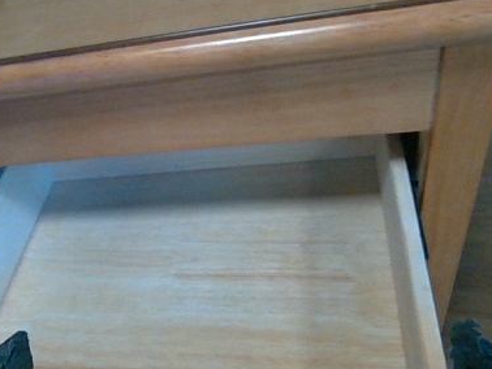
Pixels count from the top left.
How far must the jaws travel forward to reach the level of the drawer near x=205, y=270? Around 279 mm
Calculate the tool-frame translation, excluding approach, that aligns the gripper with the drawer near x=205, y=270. Right: 3 mm / down: 175 mm
